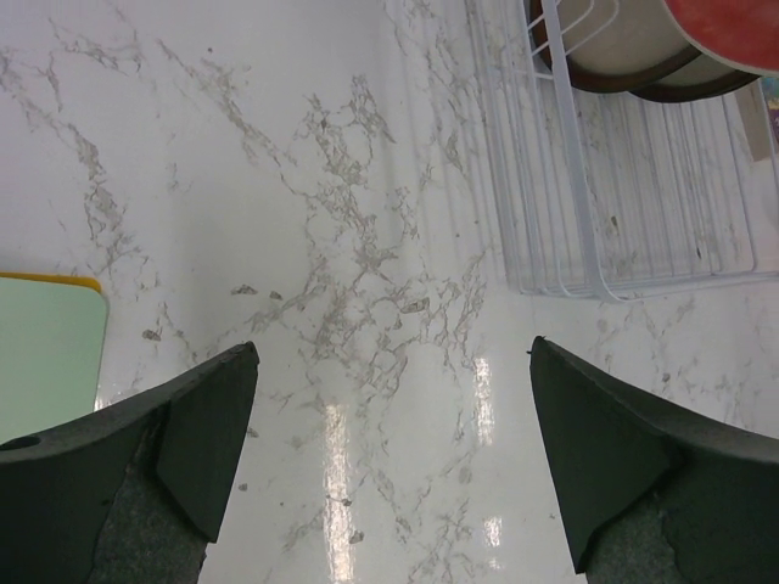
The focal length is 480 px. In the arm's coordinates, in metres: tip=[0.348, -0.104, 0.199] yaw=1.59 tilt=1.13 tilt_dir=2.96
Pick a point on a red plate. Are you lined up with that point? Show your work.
Red plate: pixel (737, 31)
Where the gripper would land if it went straight down: (281, 375)
Offset right in the image: about 0.234 m
Offset up in the image: about 0.206 m
Image right, in the arm's axes = (cos(yaw), sin(yaw)) = (cos(1.59), sin(1.59)) = (-0.019, 1.000)
Image up, in the arm's axes = (-sin(yaw), cos(yaw)) = (-1.000, -0.019)
Move = offset right * image right + offset up * image up = 0.234 * (-0.019, 1.000) + 0.206 * (-1.000, -0.019) = (-0.210, 0.230) m
Goal = tip + move = (0.348, -0.104) + (-0.210, 0.230) = (0.138, 0.126) m
Distance to move = sqrt((-0.210)^2 + 0.230^2) = 0.311 m
Lined up (within 0.02 m)? 0.311 >= 0.02, so no
